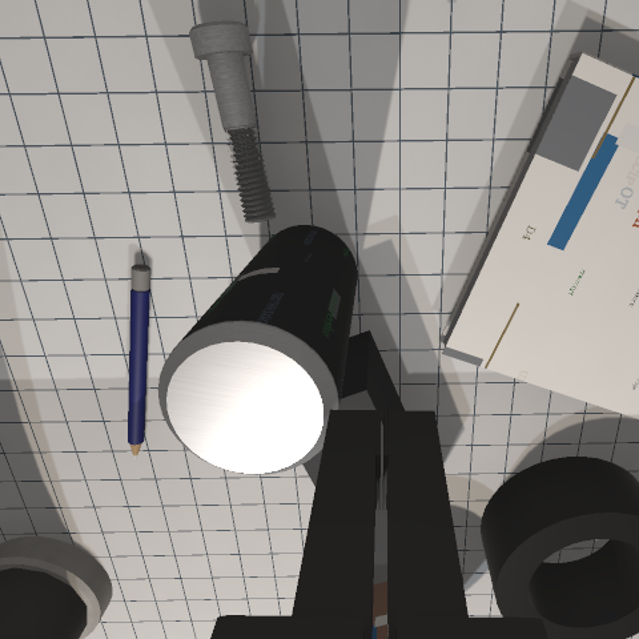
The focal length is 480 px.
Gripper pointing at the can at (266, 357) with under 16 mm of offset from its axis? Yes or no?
no
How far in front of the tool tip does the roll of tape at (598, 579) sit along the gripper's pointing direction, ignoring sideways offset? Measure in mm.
About 121 mm along the axis.
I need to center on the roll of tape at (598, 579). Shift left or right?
My answer: right.
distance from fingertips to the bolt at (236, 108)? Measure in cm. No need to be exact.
16 cm, roughly.
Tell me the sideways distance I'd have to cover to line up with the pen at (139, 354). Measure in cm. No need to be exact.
14 cm left, more or less.
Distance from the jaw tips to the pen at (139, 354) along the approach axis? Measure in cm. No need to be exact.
Something like 13 cm.
